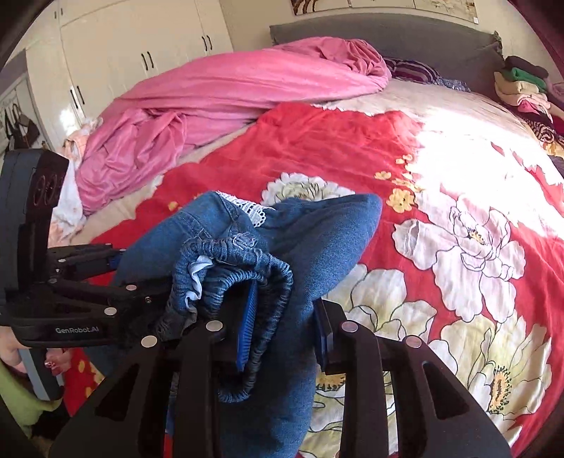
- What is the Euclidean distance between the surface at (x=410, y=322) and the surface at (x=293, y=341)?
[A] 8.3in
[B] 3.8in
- [B] 3.8in
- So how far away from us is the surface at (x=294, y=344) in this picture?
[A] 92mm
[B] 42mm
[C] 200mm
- [A] 92mm
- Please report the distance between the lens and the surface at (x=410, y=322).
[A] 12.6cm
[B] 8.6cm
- [A] 12.6cm
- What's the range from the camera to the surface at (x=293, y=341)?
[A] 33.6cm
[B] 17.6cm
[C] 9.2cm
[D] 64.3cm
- [C] 9.2cm
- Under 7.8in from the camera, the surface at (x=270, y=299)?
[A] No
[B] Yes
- [B] Yes
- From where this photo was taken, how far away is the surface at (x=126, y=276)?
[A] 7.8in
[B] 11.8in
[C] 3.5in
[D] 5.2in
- [D] 5.2in
